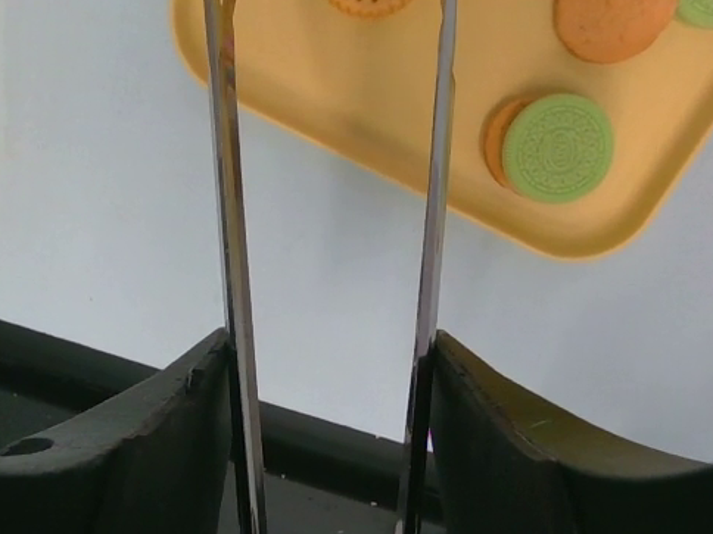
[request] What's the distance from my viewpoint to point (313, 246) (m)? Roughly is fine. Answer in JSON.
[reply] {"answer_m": 0.28}
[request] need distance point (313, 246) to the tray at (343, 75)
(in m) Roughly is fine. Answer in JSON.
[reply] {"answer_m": 0.08}
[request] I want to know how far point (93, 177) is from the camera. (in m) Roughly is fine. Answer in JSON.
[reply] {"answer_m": 0.27}
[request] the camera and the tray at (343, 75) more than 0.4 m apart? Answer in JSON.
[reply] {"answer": false}
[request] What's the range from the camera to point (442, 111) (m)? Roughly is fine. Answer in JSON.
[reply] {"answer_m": 0.25}
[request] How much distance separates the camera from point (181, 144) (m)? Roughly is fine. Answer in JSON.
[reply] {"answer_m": 0.26}
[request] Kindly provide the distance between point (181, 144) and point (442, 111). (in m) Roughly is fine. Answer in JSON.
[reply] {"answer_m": 0.12}
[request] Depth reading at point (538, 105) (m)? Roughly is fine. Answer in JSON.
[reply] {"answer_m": 0.23}
